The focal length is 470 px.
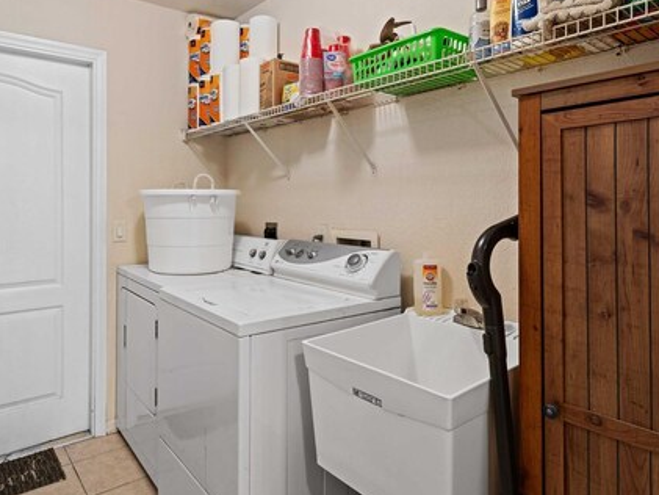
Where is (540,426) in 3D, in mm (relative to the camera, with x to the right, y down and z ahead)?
(463, 391, 1138)

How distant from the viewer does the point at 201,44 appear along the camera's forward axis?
2516 millimetres

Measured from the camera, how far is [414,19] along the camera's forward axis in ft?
5.77

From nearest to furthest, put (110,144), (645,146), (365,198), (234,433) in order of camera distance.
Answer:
(645,146) < (234,433) < (365,198) < (110,144)

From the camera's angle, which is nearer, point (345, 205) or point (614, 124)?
point (614, 124)

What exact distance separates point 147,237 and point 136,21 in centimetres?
126

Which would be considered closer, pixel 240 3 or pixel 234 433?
pixel 234 433

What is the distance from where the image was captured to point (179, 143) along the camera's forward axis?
2695mm

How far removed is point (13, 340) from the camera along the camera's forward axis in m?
2.25

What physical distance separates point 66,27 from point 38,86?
35cm

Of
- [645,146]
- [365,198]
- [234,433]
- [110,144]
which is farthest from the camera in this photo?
[110,144]

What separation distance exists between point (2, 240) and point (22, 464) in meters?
1.08

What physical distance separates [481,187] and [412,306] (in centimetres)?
53

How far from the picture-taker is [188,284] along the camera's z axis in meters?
1.97

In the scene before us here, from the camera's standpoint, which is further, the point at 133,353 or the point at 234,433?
the point at 133,353

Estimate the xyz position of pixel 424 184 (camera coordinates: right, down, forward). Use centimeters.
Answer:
(35, -24, 177)

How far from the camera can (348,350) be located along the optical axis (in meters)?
1.51

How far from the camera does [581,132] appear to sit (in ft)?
3.33

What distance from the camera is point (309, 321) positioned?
1.53 m

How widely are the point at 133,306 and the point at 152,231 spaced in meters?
0.37

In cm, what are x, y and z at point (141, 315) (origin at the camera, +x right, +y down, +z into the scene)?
(-87, 31, 213)

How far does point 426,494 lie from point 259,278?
122 centimetres

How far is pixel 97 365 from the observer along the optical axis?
248 centimetres
